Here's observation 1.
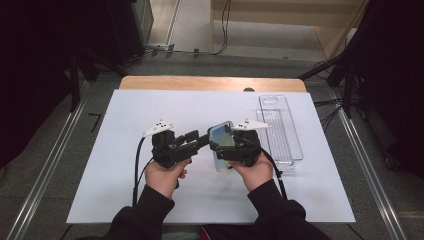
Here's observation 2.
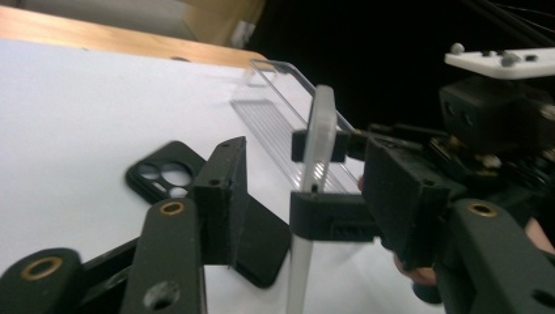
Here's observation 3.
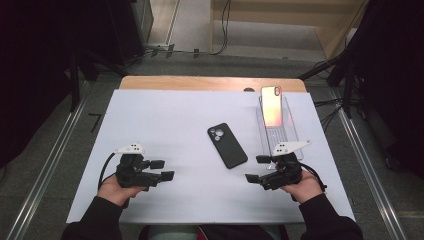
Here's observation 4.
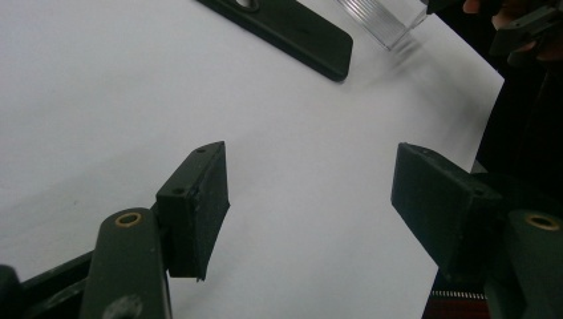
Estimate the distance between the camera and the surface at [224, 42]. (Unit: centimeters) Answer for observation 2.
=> 196.4 centimetres.
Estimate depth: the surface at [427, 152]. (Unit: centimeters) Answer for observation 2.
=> 17.3 centimetres.
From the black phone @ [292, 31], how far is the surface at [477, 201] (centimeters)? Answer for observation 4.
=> 23.7 centimetres.
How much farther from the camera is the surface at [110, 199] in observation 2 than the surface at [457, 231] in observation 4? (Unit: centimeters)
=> 15.6 centimetres.
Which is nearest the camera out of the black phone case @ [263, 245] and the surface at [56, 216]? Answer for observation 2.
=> The surface at [56, 216].
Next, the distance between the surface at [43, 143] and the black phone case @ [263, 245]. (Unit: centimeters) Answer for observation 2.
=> 20.8 centimetres.
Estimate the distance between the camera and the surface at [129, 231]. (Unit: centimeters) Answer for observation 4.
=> 6.4 centimetres.
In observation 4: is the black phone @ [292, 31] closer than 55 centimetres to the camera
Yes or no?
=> Yes.
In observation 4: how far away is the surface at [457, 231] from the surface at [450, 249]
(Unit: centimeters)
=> 0.6 centimetres.
